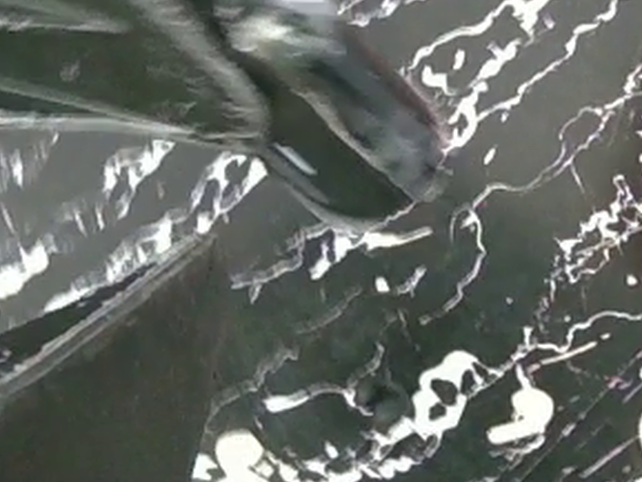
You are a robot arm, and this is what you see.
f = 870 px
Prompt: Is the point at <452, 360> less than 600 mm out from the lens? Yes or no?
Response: Yes.

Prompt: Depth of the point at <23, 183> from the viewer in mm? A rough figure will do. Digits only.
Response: 499

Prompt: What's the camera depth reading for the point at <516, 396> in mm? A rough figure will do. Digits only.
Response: 406

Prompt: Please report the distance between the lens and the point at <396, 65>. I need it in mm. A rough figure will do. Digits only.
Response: 507

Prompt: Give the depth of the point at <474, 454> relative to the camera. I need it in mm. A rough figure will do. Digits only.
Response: 401

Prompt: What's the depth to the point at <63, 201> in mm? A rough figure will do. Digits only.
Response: 491

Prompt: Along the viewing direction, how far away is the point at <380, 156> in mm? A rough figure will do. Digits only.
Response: 199

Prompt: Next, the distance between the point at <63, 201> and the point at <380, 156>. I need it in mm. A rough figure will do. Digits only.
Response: 327

